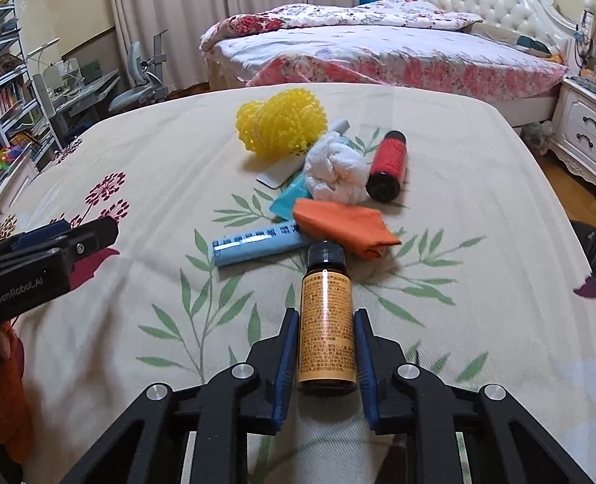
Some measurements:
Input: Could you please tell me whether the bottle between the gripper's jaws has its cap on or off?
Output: Its cap is on.
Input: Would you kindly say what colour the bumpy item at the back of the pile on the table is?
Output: Bright yellow.
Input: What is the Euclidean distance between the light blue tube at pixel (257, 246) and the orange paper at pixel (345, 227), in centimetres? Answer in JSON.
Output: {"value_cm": 4.8}
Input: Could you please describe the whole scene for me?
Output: A black gripper is positioned around a small bottle on a table covered with a leaf-patterned cloth, with a small pile of assorted items just beyond it. The setting looks like a bedroom, with a bed in floral bedding behind the table. A desk, an office chair and shelves are visible on the left.
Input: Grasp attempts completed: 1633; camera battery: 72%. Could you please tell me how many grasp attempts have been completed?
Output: 1633 grasp attempts have been completed.
